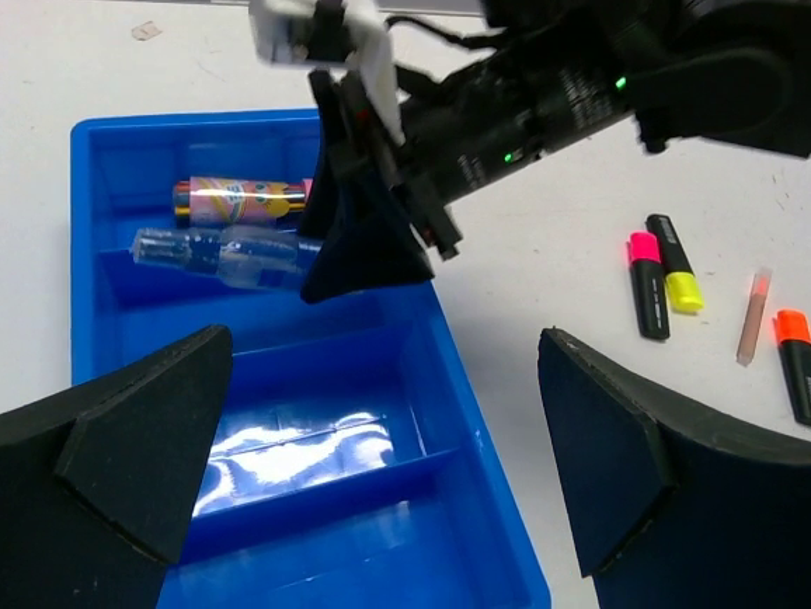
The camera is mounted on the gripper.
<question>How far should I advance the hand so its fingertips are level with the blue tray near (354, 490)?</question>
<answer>The forward distance from the fingertips along the gripper's pointing direction to the blue tray near (354, 490) is 0.9 in.</answer>
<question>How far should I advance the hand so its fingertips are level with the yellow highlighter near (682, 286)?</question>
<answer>The forward distance from the fingertips along the gripper's pointing direction to the yellow highlighter near (682, 286) is 8.7 in.</answer>
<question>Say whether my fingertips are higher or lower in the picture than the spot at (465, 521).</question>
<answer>The fingertips are higher in the picture.</answer>
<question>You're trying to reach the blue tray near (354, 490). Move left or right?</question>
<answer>To reach the blue tray near (354, 490), the hand has to go left.</answer>
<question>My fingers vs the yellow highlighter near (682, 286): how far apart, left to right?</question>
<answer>The side offset from the fingertips to the yellow highlighter near (682, 286) works out to 9.9 in right.</answer>
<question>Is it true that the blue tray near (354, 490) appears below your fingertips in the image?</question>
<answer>Yes.</answer>
